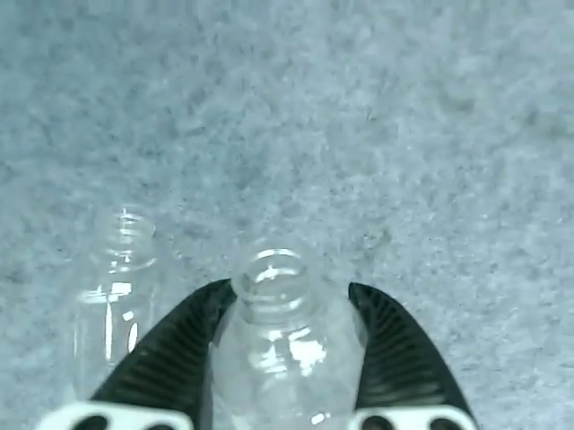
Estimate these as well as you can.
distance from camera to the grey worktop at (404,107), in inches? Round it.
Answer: approximately 6 in
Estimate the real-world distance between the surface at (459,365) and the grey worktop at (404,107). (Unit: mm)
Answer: approximately 122 mm
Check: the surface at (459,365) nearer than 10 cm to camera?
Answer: no
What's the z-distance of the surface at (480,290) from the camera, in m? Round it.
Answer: approximately 0.17 m
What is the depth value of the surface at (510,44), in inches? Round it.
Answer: approximately 5 in
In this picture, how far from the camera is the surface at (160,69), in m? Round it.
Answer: approximately 0.14 m
